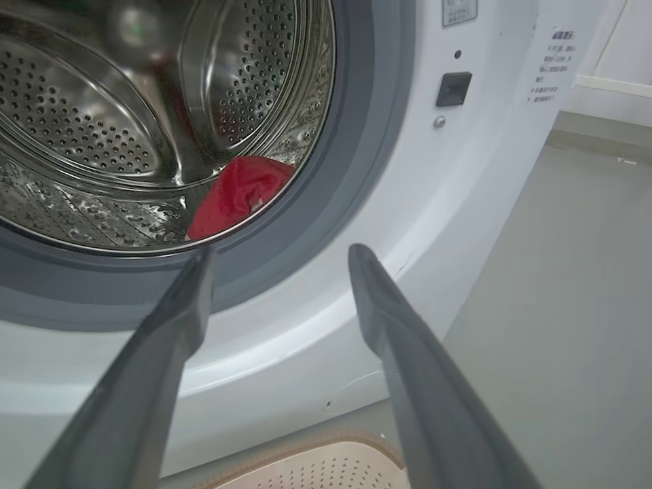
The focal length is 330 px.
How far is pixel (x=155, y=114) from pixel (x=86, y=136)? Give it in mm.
117
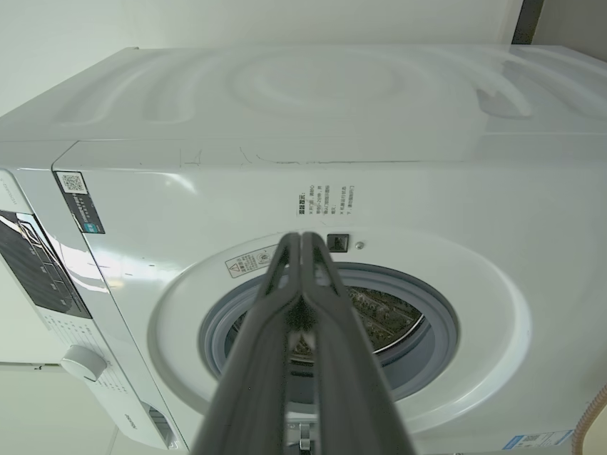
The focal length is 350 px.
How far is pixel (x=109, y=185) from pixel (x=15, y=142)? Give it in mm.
117
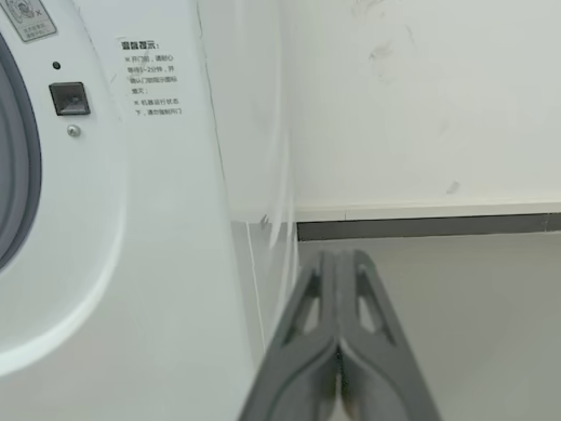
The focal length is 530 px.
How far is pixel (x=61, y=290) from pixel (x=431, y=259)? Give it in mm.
717
